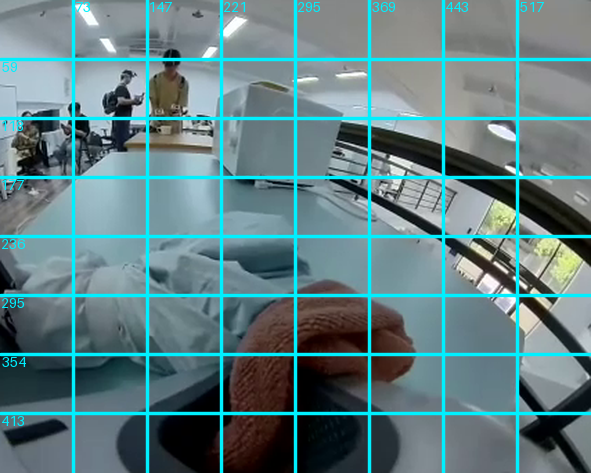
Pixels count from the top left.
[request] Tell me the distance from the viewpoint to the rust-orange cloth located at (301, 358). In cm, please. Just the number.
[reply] 8.3
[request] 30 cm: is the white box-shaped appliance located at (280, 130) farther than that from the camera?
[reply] Yes.
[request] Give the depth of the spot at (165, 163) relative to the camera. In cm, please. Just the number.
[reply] 61.4
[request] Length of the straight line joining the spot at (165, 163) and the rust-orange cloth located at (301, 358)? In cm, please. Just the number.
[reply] 75.5
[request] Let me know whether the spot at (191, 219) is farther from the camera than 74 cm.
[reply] No.
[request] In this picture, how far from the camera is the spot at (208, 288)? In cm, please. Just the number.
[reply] 9.6
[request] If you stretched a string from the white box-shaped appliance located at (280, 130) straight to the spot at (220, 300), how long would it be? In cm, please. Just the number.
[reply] 54.6
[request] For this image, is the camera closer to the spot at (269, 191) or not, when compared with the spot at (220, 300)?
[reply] No.
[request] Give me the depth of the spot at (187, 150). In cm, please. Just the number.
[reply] 122.7
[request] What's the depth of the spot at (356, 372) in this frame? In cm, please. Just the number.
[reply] 8.6
